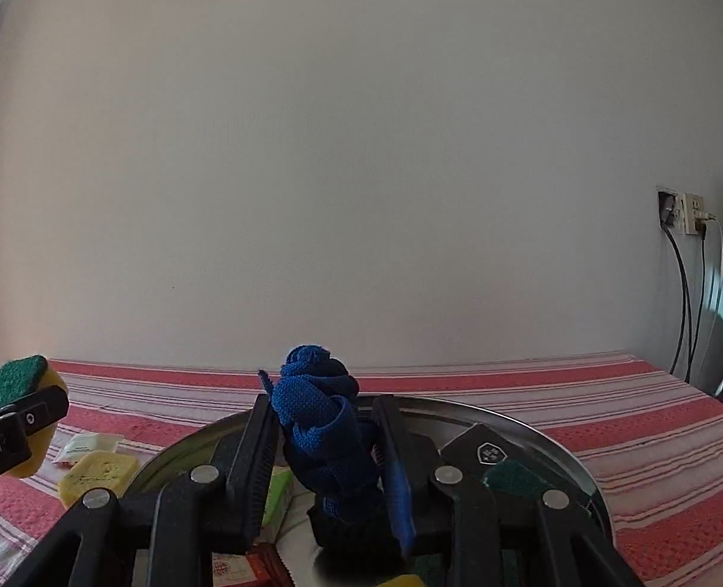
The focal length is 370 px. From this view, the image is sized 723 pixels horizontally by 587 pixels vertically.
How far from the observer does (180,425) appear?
0.359m

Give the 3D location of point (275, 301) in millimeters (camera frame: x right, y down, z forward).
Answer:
(-132, 12, 550)

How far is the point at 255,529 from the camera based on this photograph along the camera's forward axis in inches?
2.50

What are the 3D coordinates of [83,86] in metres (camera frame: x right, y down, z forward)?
(-0.532, -0.425, 0.480)

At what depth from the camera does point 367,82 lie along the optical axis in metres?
0.496

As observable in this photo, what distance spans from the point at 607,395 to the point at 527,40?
1.892ft

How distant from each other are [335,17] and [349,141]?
0.231m

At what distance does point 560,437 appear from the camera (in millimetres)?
311

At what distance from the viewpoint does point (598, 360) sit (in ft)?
1.722

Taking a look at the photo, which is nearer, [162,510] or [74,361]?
[162,510]

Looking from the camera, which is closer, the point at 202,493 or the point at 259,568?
the point at 202,493

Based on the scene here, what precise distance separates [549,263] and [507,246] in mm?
83

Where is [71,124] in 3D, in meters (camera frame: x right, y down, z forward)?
(-0.556, -0.347, 0.492)

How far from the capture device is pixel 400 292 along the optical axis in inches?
21.62

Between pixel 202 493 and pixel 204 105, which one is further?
pixel 204 105

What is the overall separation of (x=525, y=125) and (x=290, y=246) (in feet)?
1.405

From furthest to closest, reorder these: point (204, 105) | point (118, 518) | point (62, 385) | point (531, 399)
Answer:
point (204, 105) > point (531, 399) > point (62, 385) > point (118, 518)

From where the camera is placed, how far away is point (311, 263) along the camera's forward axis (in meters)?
0.541

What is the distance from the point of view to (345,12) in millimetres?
472

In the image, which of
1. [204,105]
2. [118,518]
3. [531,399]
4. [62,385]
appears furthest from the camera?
[204,105]

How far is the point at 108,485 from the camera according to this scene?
0.648 feet

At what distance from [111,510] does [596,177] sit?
70.5 centimetres

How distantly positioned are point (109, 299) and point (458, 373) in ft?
2.002
